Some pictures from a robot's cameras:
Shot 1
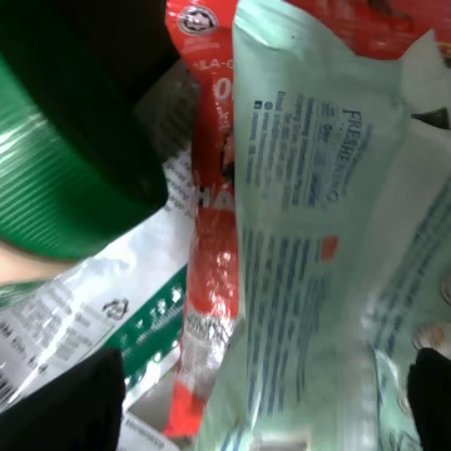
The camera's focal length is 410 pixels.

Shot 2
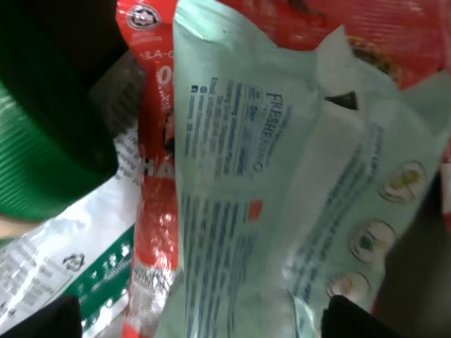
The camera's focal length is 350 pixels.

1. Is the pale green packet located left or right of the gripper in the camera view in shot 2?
Right.
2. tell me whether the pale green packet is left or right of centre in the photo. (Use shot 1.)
Right.
